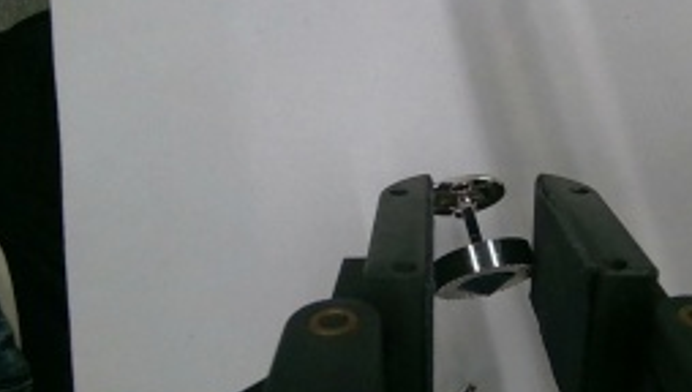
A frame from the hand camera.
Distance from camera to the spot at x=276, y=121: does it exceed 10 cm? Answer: Yes
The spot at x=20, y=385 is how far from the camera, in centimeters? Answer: 22.1 cm
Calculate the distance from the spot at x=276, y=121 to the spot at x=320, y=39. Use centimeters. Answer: 2.4 cm
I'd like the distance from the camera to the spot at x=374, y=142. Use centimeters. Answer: 14.3 cm
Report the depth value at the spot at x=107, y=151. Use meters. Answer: 0.155 m
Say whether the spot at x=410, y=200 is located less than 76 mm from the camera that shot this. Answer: No
